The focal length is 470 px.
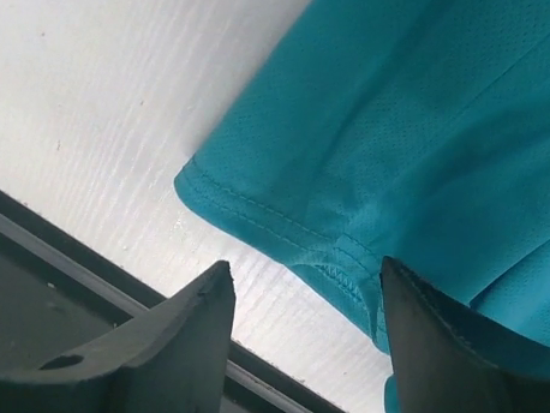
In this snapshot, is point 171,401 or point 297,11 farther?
point 297,11

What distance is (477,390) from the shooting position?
0.059 meters

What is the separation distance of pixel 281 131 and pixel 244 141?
0.041 feet

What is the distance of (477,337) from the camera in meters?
0.080

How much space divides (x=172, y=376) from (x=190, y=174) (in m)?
0.090

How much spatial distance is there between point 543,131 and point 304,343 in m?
0.137

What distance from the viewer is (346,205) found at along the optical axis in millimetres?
155

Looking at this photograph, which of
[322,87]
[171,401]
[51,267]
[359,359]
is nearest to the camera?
[171,401]

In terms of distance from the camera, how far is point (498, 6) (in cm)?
11.1

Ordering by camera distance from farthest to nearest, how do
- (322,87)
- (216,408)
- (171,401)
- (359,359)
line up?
(359,359) → (322,87) → (216,408) → (171,401)

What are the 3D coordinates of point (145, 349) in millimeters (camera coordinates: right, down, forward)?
(-22, 24, 81)

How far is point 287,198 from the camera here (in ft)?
0.512

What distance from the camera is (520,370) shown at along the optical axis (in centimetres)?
6.1

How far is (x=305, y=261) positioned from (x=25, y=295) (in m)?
0.164

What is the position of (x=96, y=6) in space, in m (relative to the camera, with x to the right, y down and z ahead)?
(-0.059, -0.066, 0.160)

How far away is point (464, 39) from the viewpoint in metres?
0.118

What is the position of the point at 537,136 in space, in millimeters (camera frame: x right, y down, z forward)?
(72, -19, 123)

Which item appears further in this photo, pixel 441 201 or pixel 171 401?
pixel 441 201

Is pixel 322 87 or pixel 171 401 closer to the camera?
pixel 171 401

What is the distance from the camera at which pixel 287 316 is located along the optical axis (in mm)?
207

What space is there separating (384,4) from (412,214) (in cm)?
6.5

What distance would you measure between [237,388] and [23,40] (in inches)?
7.26

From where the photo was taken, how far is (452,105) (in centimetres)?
12.7
